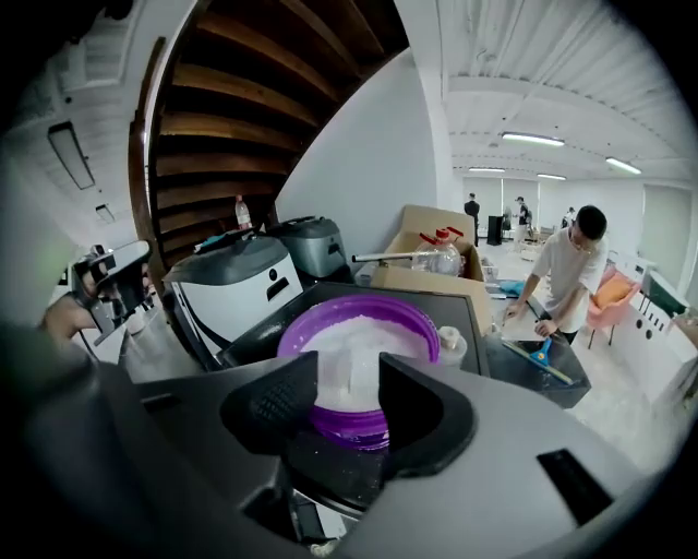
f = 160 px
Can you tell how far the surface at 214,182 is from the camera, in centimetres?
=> Somewhere near 104.6 cm.
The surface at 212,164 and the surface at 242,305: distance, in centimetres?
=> Straight line: 110.3 cm.
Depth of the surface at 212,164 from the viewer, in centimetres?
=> It's about 83.3 cm away.
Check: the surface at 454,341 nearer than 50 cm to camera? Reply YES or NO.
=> YES
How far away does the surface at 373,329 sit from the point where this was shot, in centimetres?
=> 21.9 cm from the camera.
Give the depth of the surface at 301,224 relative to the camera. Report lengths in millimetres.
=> Its depth is about 1118 mm.
